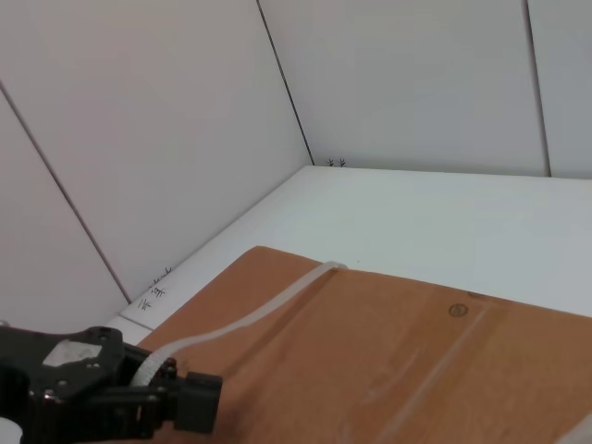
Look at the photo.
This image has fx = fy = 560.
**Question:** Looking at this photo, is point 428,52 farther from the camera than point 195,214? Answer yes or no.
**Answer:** No.

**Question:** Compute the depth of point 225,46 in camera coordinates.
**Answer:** Around 875 mm.

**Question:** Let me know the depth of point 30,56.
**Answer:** Around 690 mm.

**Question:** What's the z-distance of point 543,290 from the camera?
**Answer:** Around 529 mm.

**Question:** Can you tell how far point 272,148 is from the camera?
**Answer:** Around 974 mm.

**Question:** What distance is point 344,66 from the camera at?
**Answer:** Around 838 mm.

